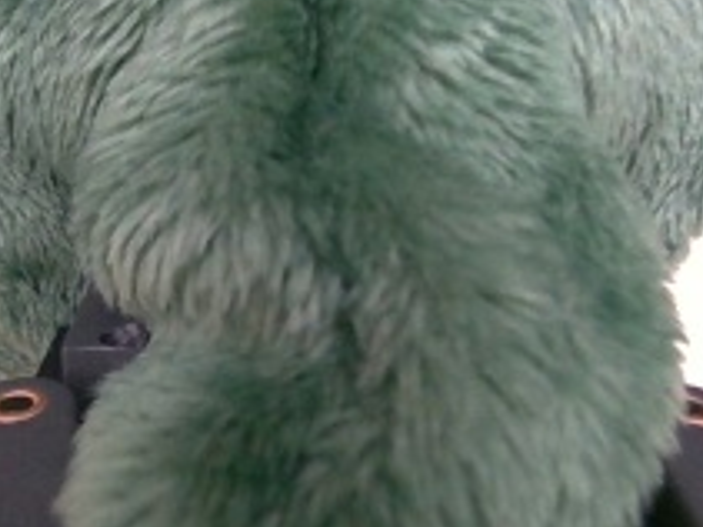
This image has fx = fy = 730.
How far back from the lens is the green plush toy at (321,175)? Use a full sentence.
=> The range from the camera to the green plush toy at (321,175) is 0.067 metres.
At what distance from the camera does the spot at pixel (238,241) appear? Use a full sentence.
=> The camera is separated from the spot at pixel (238,241) by 0.066 metres.
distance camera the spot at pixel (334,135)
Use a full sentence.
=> The spot at pixel (334,135) lies at roughly 0.068 metres from the camera.
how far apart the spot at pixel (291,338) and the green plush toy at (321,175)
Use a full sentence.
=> distance from the spot at pixel (291,338) to the green plush toy at (321,175) is roughly 0.015 metres
